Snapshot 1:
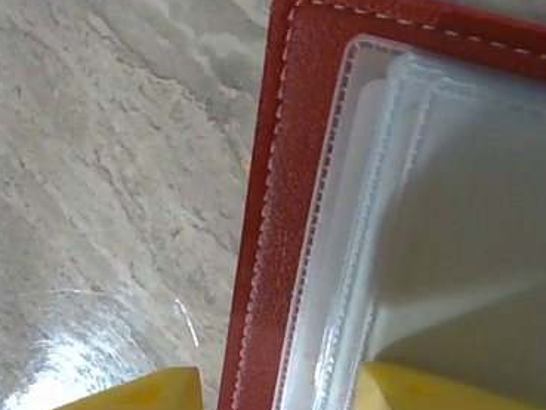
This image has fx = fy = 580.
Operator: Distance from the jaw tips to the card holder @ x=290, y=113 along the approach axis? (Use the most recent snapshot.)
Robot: 1.4 centimeters ahead.
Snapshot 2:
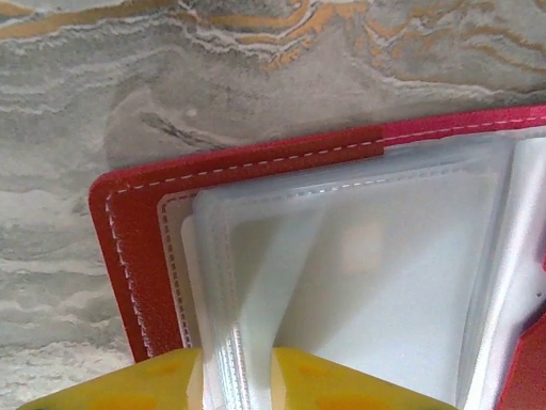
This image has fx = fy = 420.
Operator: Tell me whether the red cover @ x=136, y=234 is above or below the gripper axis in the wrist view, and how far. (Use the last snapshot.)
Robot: Roughly 3.2 centimeters up.
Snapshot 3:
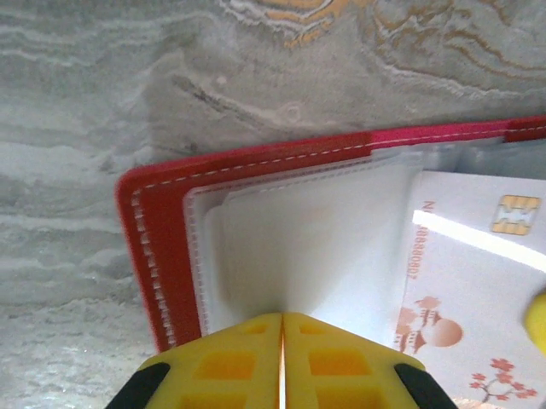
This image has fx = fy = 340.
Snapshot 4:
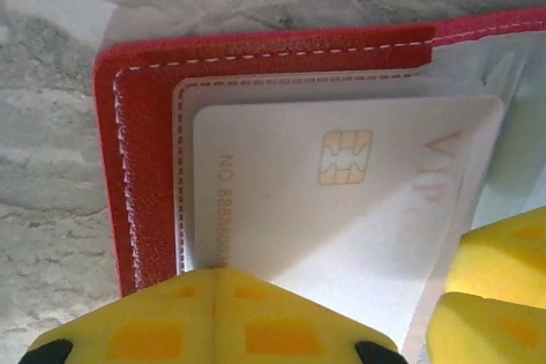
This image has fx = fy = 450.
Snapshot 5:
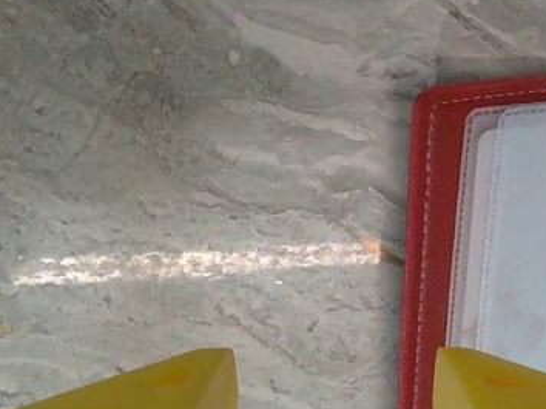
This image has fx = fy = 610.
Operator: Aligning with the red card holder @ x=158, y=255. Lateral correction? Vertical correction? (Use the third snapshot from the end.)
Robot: I'd say 2.8 centimeters to the left and 2.9 centimeters up.
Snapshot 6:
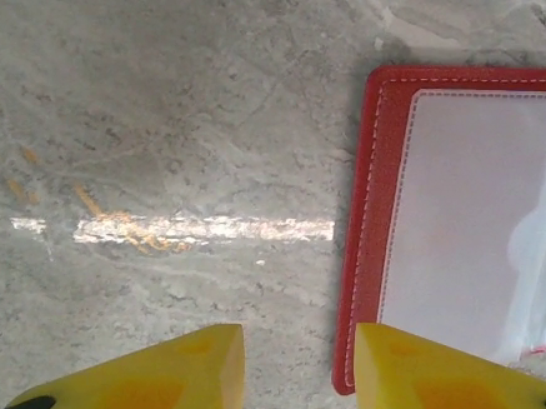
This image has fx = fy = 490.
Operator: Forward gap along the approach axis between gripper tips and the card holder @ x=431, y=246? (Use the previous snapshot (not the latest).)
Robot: Approximately 4.7 centimeters.
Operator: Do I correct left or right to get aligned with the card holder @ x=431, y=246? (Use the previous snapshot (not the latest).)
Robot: Confirmed: right.
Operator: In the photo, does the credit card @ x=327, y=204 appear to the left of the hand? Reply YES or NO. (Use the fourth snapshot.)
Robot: NO
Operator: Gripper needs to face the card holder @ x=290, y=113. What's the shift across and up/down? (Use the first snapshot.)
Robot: 0.1 centimeters to the right and 4.3 centimeters up.
